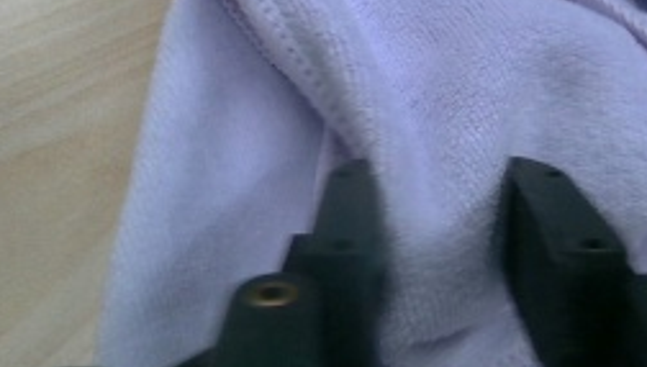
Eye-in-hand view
Find the distance between the towel at pixel column 514, row 70 and the camera. (in mm)

111

Estimate the distance that separates the towel at pixel column 514, row 70 and point column 37, row 193. (in mm)

102

Check whether the distance from the camera to point column 617, row 150 is below 60 millimetres. Yes or no?

no

